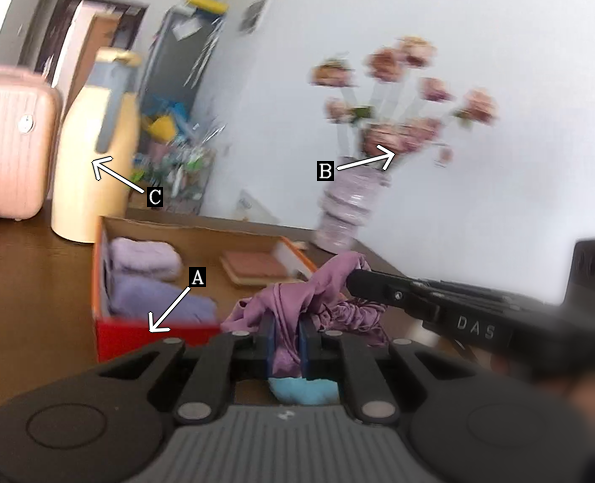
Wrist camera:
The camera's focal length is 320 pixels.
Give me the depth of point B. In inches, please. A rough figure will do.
I'd estimate 23 inches.
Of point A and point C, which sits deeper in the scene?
Point C is further away.
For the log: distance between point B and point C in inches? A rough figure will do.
Close to 21 inches.
